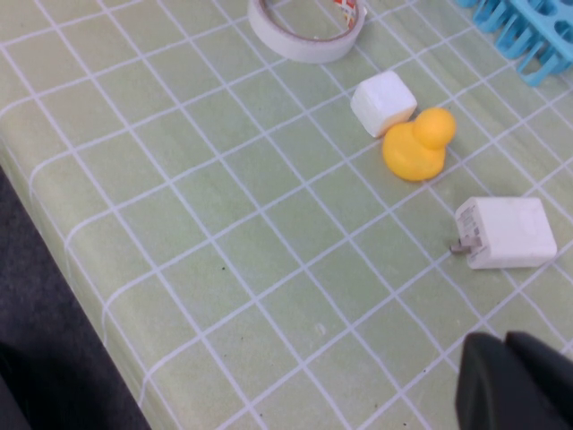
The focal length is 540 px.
To sit at the horizontal centre of the frame, the small white cube at (382, 103) should move left.
The vertical direction in the picture that takes the white charger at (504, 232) to the small white cube at (382, 103) is up.
camera-frame move from the small white cube at (382, 103) to the yellow toy duck at (414, 145): 2.1 cm right, 3.3 cm down and 1.1 cm back
The white charger is placed, relative to the small white cube at (382, 103), to the right in this shot.
